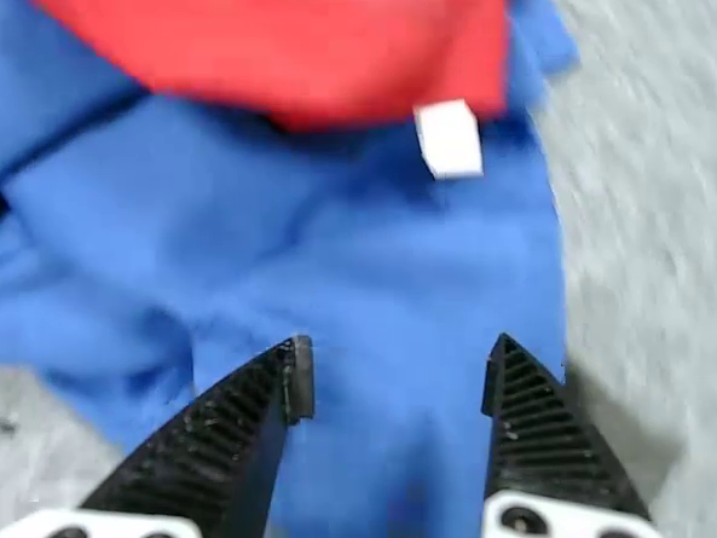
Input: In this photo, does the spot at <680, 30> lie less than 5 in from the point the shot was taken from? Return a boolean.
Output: False
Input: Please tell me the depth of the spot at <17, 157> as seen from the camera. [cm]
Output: I'd estimate 12.1 cm.
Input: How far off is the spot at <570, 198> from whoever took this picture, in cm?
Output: About 19.5 cm from the camera.
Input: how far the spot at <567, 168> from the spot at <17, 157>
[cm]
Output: Approximately 16.8 cm.
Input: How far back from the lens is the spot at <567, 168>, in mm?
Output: Depth: 196 mm.
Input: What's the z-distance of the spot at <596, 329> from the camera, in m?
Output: Looks like 0.191 m.
